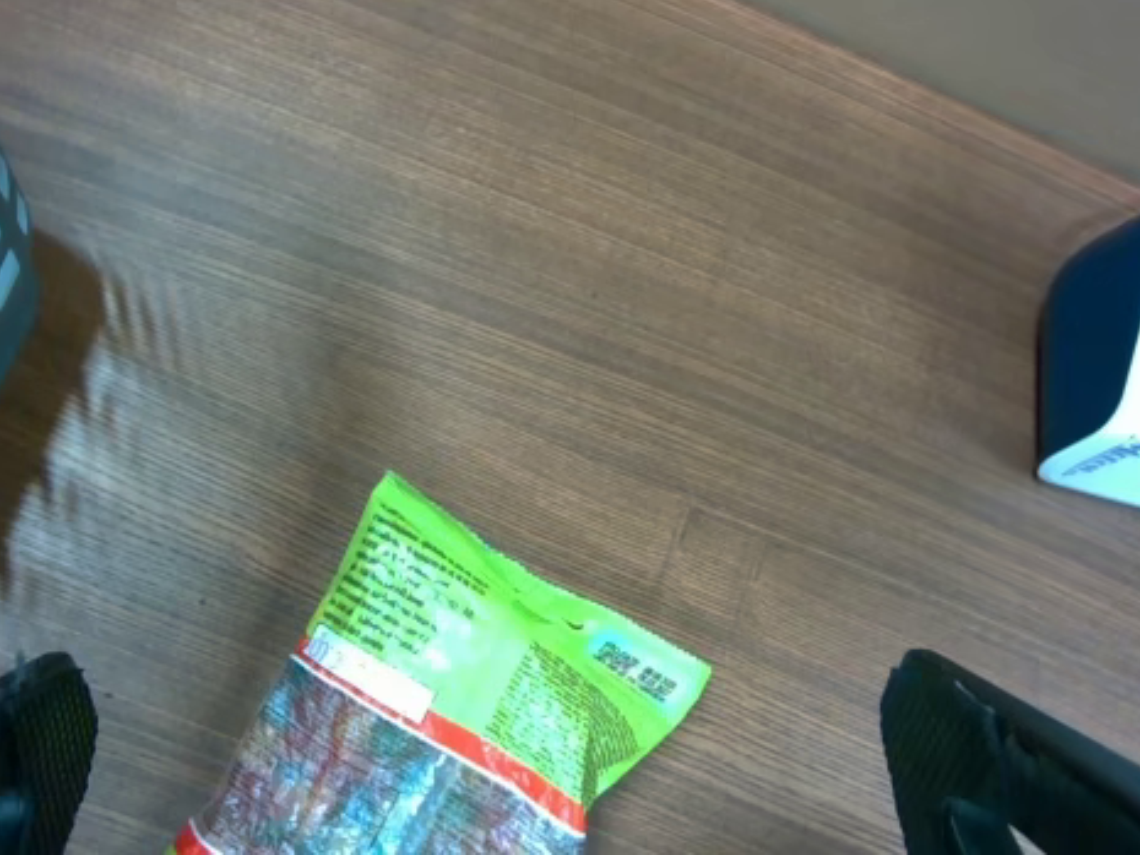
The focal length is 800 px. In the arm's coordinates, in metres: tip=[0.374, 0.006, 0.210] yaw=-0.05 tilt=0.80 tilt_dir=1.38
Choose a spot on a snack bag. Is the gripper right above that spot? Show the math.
Snack bag: at (476, 696)
Spot straight below the gripper: (406, 692)
Gap right in the image ≈ 0.023 m
Gap up in the image ≈ -0.002 m
Image right, in the arm's axes = (cos(yaw), sin(yaw)) = (cos(-0.05), sin(-0.05)) = (0.999, -0.050)
Image up, in the arm's axes = (-sin(yaw), cos(yaw)) = (0.050, 0.999)
Move = gap right · image right + gap up · image up = 0.023 · (0.999, -0.050) + (-0.002) · (0.050, 0.999) = (0.023, -0.003) m
Target = tip + move = (0.374, 0.006) + (0.023, -0.003) = (0.397, 0.003) m
Length of the move = √(0.023² + (-0.003)²) = 0.023 m
Lined up (within 0.02 m)? 0.023 ≥ 0.02, so no
